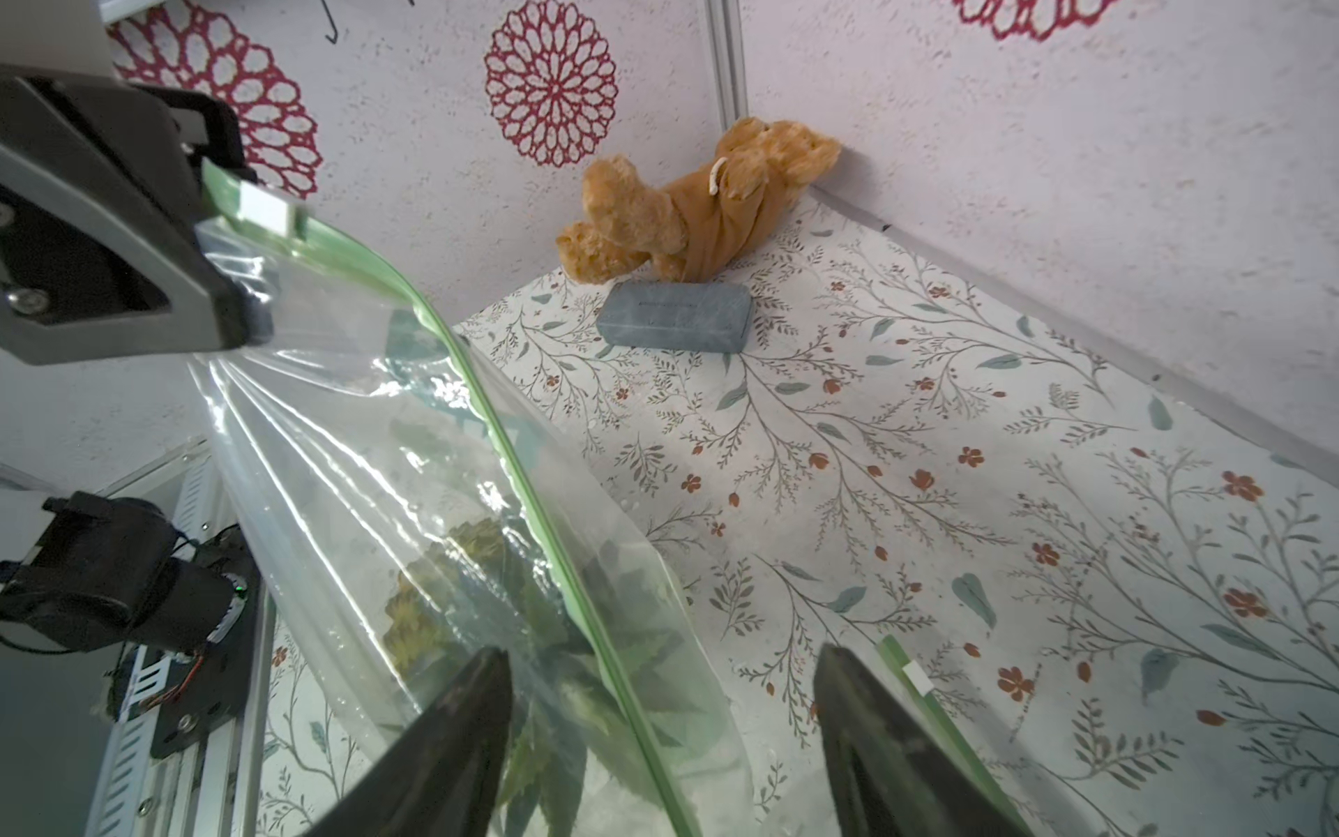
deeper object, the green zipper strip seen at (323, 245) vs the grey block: grey block
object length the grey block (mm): 162
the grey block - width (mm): 70
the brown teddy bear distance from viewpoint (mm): 478
